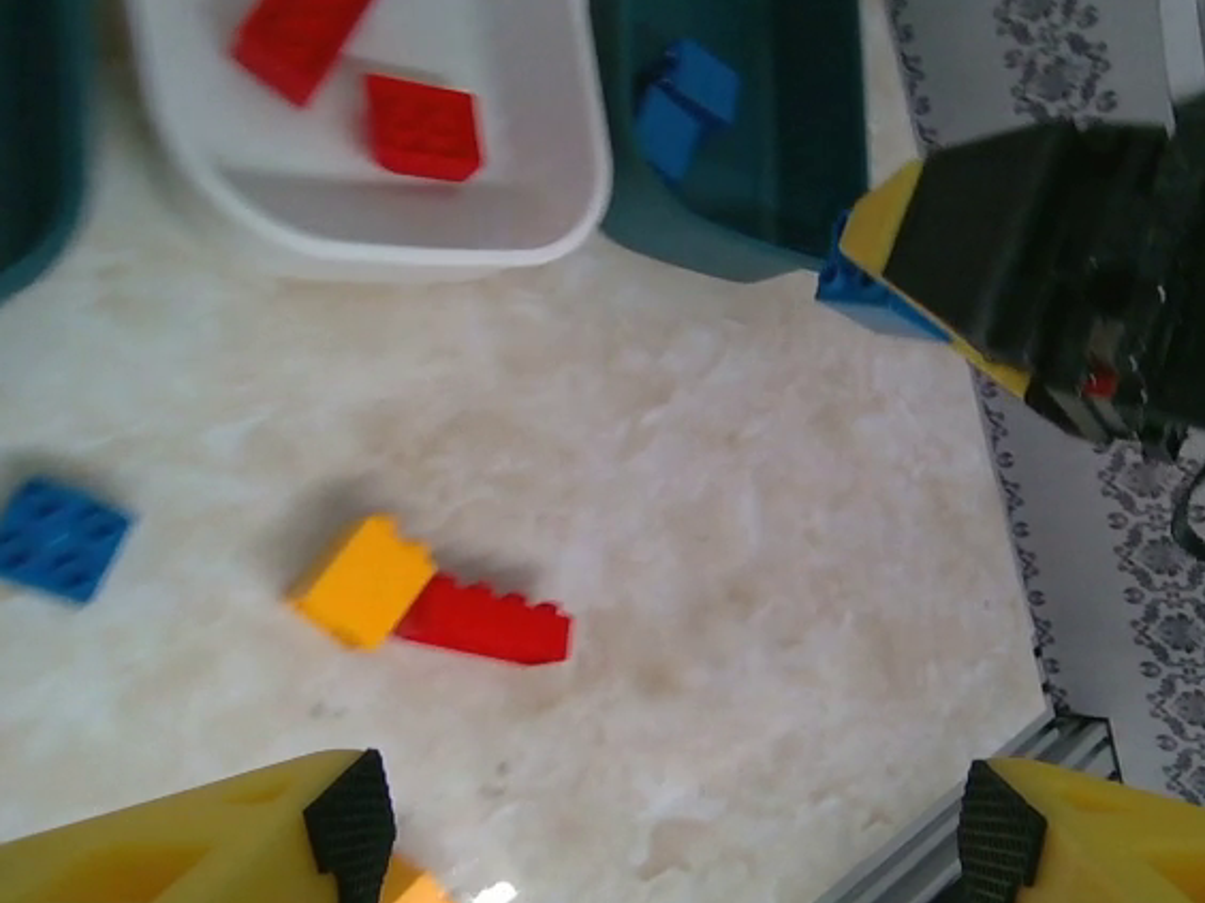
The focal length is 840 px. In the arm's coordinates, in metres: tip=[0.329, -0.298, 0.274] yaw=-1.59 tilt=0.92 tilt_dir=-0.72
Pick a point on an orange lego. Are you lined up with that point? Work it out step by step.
Orange lego: at (364, 588)
Where the gripper would land, going straight down: (193, 697)
Offset right in the image ≈ 0.044 m
Offset up in the image ≈ 0.039 m
Image right, in the arm's axes = (cos(yaw), sin(yaw)) = (cos(-1.59), sin(-1.59)) = (-0.019, -1.000)
Image up, in the arm's axes = (-sin(yaw), cos(yaw)) = (1.000, -0.019)
Move = offset right × image right + offset up × image up = 0.044 × (-0.019, -1.000) + 0.039 × (1.000, -0.019) = (0.038, -0.045) m
Target = tip + move = (0.329, -0.298) + (0.038, -0.045) = (0.367, -0.343) m
Length of the move = √(0.038² + (-0.045)²) = 0.059 m
Lined up (within 0.02 m)? 0.059 ≥ 0.02, so no
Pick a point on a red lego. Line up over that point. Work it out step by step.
Red lego: at (424, 129)
Where the gripper would land, going straight down: (193, 697)
Offset right in the image ≈ 0.053 m
Offset up in the image ≈ 0.224 m
Image right, in the arm's axes = (cos(yaw), sin(yaw)) = (cos(-1.59), sin(-1.59)) = (-0.019, -1.000)
Image up, in the arm's axes = (-sin(yaw), cos(yaw)) = (1.000, -0.019)
Move = offset right × image right + offset up × image up = 0.053 × (-0.019, -1.000) + 0.224 × (1.000, -0.019) = (0.223, -0.057) m
Target = tip + move = (0.329, -0.298) + (0.223, -0.057) = (0.552, -0.355) m
Length of the move = √(0.223² + (-0.057)²) = 0.230 m
Lined up before the move (within 0.02 m)? 0.230 ≥ 0.02, so no
